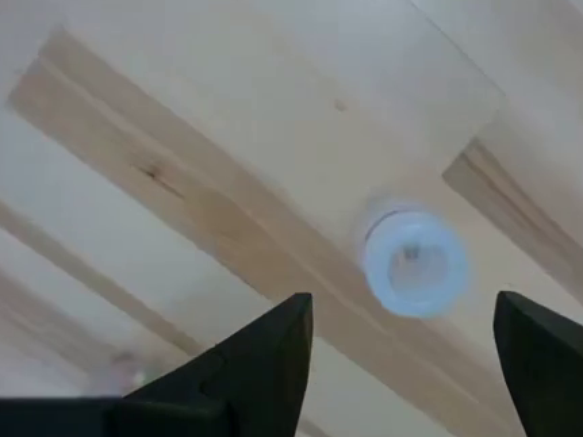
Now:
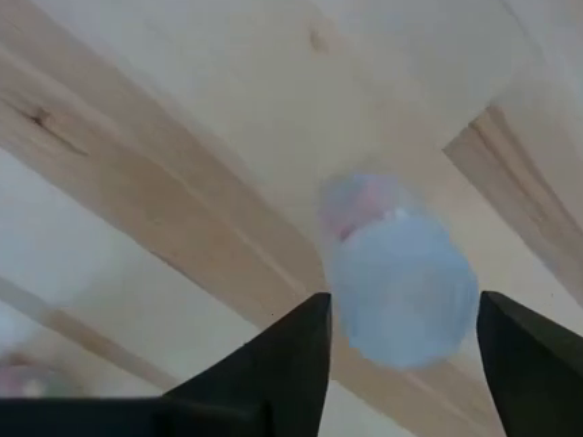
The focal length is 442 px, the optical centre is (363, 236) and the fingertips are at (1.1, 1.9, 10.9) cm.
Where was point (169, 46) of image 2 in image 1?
[239, 118]
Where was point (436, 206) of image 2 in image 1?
[443, 221]
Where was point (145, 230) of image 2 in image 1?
[224, 252]
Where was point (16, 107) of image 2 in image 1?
[138, 166]
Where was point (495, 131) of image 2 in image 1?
[480, 158]
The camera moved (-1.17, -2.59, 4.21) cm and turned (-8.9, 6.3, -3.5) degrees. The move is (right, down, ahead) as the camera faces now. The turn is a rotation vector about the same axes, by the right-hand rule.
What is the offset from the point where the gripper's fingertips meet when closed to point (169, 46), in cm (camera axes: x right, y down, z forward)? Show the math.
Match in image 1: (239, 118)
Lens distortion: small, but the point shifts too little to triangulate reliably
Depth ~ 12.4 cm
Right of the camera = (x - centre x) * depth / focal length = (169 - 363) * 12.4 / 442 = -5.4 cm
Down from the camera = (y - centre y) * depth / focal length = (46 - 236) * 12.4 / 442 = -5.3 cm
From the fingertips = (right, down, depth) - fingertips = (-5.4, -5.3, 12.4) - (1.1, 1.9, 10.9) = (-6.5, -7.2, 1.5) cm
Between the fingers? no
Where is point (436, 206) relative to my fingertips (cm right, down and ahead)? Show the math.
Match in image 1: (443, 221)
Lens distortion: small
With the camera's turn undone = (443, 221) rotated by (8.9, -6.3, 3.5) degrees = (397, 155)
Disparity in y = 155 - 206 = -51 px
Pixels from centre = 155 - 236 = -81 px
Depth = (focal length * move down - pixels from centre * move ahead) / disparity = (442 * (-2.59) - (-81) * 4.21) / (-51) = (-1144.78 - (-341.01)) / (-51) = -803.77 / (-51) = 15.8 cm
Right of the camera = (x - centre x) * depth / focal length = (436 - 363) * 15.8 / 442 = 2.6 cm
Down from the camera = (y - centre y) * depth / focal length = (206 - 236) * 15.8 / 442 = -1.1 cm
From the fingertips = (right, down, depth) - fingertips = (2.6, -1.1, 15.8) - (1.1, 1.9, 10.9) = (1.5, -3.0, 4.9) cm
Between the fingers? no
